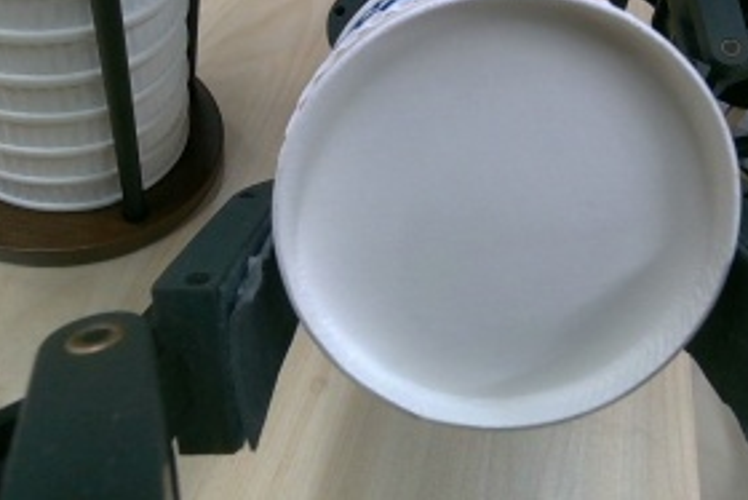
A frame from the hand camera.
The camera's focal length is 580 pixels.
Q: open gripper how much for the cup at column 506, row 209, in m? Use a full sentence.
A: To grasp the cup at column 506, row 209, the gripper must open about 0.057 meters.
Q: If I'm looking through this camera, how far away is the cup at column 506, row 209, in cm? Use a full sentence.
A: From the viewpoint of this photo, the cup at column 506, row 209 is 7.4 centimeters away.
